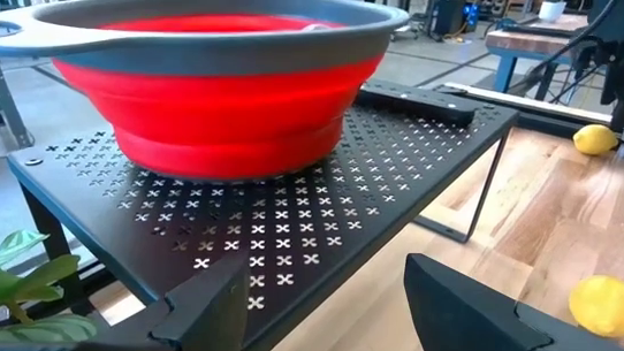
how should the end effector move to reach the lemon at x=606, y=304, relative to itself
Report lengths in centimeters.
Answer:
22.3 cm to the right, then 10.6 cm down, then 14.1 cm forward
How far to go forward till I'm level with the black perforated stand at x=311, y=219? Report lengths in centimeters.
Answer:
7.9 cm
For the black perforated stand at x=311, y=219, what's the left/right correction for the gripper? Report lengths in centimeters.
Answer:
0.2 cm to the left
